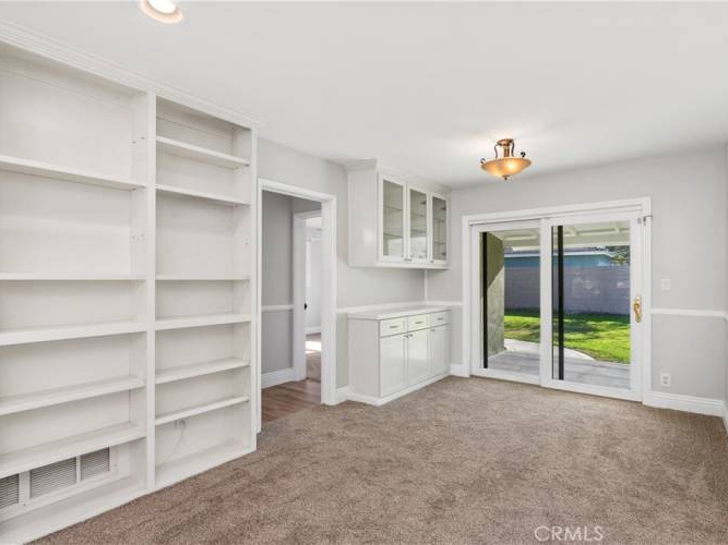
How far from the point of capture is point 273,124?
3.31 m

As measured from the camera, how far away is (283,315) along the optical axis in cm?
523

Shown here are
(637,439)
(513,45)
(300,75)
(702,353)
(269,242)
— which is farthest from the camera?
(269,242)

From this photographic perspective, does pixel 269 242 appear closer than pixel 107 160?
No

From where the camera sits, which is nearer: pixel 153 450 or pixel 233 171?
pixel 153 450

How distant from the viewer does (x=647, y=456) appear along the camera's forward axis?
9.46 feet

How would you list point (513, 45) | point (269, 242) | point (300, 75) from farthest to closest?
1. point (269, 242)
2. point (300, 75)
3. point (513, 45)

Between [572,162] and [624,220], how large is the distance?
0.83 meters

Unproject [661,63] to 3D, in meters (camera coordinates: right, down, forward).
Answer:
(1.66, -1.17, 2.26)

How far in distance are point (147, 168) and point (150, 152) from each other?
0.10m

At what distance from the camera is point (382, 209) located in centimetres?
435

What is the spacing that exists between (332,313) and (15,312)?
2.49 m

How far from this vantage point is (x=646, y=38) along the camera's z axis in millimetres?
2017

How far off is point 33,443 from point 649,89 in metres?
4.14

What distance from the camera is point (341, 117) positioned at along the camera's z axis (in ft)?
10.2

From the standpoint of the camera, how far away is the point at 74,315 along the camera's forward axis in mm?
2450

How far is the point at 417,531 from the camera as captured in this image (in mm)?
2099

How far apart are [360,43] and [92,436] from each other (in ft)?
8.56

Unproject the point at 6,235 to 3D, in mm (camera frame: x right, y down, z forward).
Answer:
(-1821, -187, 2216)

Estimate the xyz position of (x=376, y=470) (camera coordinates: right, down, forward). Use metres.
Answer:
(0.08, 1.31, 2.76)

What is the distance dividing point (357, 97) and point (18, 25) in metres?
1.75

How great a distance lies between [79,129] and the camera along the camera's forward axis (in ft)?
8.15

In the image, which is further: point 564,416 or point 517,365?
point 517,365
